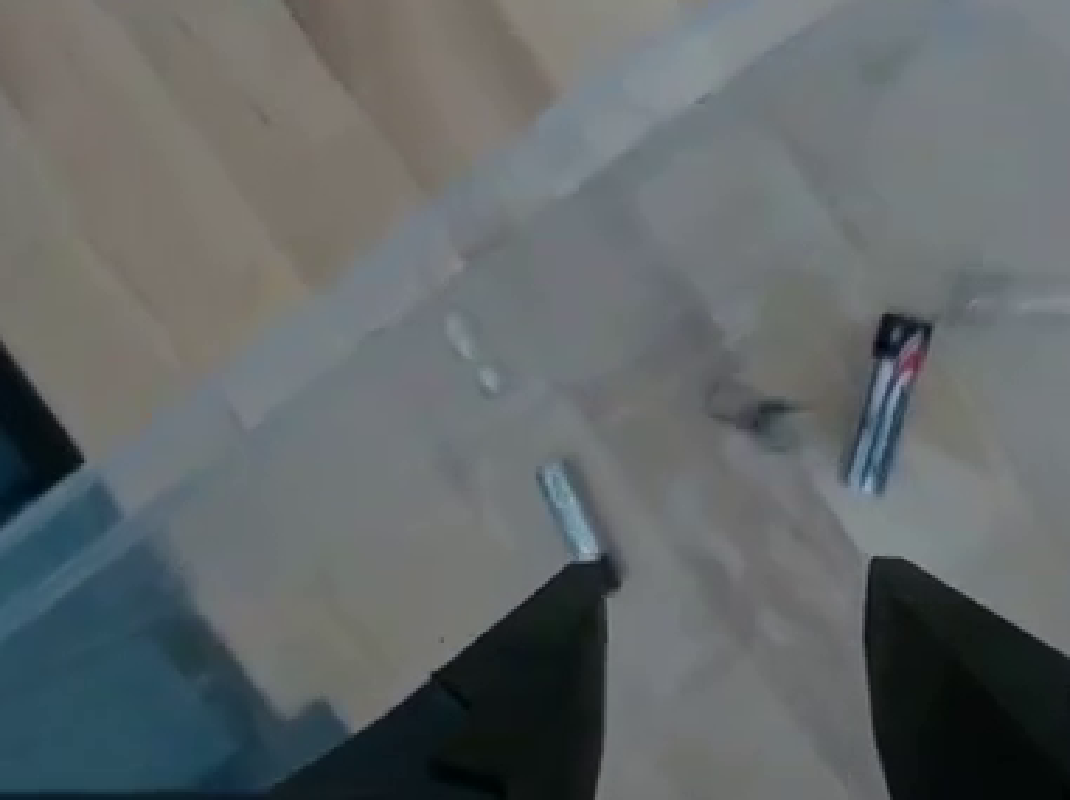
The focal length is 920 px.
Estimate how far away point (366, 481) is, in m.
0.287
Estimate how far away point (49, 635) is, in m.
0.319
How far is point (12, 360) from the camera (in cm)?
30.2
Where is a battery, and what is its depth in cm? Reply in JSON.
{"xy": [900, 341], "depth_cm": 24.1}
